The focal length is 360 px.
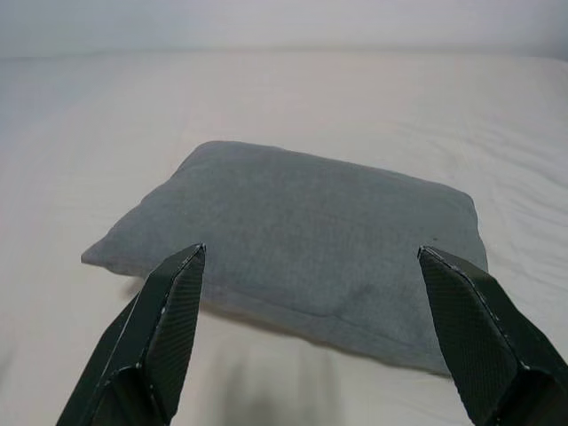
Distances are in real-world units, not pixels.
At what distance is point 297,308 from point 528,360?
240mm

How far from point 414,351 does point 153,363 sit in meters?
0.275

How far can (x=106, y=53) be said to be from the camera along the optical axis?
2.913ft

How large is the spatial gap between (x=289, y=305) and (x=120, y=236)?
153 millimetres

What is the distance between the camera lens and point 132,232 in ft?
0.985

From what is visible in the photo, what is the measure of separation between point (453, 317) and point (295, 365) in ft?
0.969

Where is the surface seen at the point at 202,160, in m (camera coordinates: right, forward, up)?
(-0.089, 0.395, 0.053)

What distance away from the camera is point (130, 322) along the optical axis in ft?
0.242

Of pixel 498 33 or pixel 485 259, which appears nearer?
pixel 485 259

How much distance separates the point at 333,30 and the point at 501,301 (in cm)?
91.1

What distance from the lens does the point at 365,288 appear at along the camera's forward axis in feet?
0.966

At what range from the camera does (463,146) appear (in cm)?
64.6

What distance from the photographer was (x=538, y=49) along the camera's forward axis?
0.910 m

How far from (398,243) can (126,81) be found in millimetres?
733

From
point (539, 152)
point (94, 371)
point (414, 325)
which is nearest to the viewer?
point (94, 371)

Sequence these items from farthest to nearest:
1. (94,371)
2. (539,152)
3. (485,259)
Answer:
(539,152)
(485,259)
(94,371)

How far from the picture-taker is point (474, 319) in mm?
80

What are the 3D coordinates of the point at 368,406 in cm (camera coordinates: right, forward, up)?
(8.0, 33.5, -18.7)

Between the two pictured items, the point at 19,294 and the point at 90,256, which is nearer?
the point at 90,256

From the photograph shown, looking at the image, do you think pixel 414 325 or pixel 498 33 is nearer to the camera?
pixel 414 325

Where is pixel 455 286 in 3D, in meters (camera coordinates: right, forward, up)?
(0.043, 0.090, -0.020)

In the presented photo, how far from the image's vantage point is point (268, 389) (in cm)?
34.1

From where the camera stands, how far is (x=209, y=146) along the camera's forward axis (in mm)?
435
